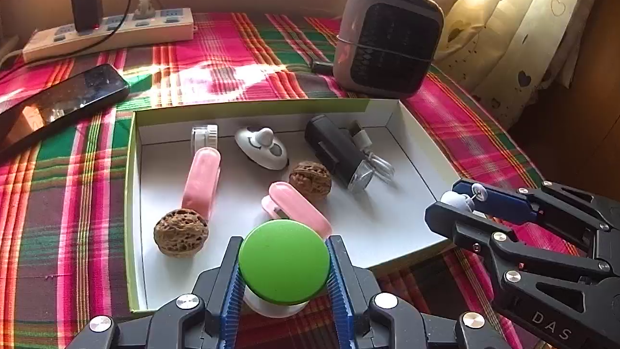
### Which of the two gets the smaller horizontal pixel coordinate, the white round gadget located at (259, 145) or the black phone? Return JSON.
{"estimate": "the black phone"}

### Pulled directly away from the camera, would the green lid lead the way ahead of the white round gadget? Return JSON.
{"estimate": "no"}

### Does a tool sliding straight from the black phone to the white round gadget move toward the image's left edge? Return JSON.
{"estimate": "no"}

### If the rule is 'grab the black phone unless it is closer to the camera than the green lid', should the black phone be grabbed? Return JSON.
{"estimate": "yes"}

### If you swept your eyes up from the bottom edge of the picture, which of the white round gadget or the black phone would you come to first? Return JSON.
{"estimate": "the white round gadget"}

